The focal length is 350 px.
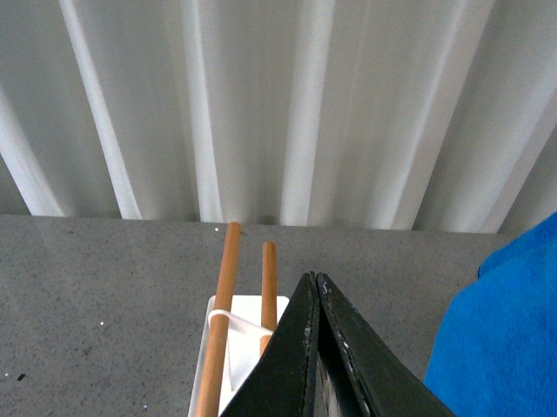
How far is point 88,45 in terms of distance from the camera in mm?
421

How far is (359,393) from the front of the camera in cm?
6.0

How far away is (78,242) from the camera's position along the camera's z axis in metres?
0.56

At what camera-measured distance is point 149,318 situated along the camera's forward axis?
439 millimetres

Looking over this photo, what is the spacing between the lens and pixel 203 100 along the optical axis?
0.48m

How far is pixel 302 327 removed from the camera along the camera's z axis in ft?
0.24

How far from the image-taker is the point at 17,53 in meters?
0.46

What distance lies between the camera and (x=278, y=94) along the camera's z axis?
1.637ft

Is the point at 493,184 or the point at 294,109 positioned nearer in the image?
the point at 294,109

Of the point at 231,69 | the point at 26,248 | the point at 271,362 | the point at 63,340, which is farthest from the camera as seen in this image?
the point at 26,248

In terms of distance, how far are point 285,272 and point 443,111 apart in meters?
0.32

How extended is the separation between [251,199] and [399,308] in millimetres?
295

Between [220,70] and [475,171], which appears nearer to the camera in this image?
[220,70]

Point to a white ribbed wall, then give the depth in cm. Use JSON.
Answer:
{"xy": [278, 104], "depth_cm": 50.9}

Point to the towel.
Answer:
[509,348]

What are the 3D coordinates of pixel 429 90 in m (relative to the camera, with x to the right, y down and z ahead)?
(0.202, -0.164, 0.460)

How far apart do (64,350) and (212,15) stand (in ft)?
1.41

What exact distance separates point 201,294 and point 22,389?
0.695 ft

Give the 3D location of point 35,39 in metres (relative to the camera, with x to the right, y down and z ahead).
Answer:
(-0.329, -0.237, 0.466)

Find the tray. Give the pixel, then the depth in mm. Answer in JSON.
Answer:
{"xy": [238, 358], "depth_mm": 386}
